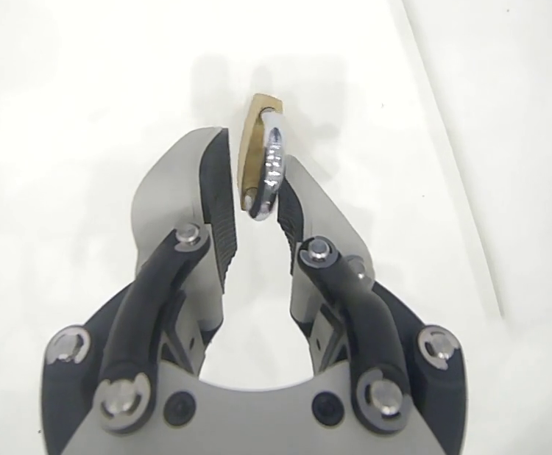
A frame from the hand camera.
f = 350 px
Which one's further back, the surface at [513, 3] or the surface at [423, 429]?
The surface at [513, 3].
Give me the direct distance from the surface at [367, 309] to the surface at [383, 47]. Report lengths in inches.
Roughly 4.8 inches.
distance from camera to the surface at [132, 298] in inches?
Roughly 2.8 inches.
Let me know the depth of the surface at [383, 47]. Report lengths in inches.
Roughly 5.7 inches.
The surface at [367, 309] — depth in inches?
Roughly 2.9 inches.
